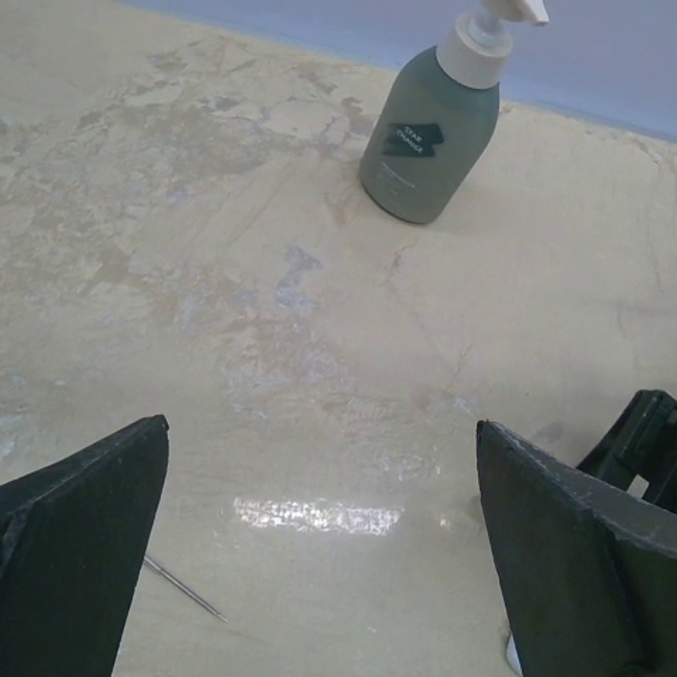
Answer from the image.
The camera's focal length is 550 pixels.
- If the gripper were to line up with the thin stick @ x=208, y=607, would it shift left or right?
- Left.
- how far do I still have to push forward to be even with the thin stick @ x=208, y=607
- 20mm.
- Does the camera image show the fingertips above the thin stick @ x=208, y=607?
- Yes.
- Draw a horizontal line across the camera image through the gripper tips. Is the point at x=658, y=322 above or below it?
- Above.
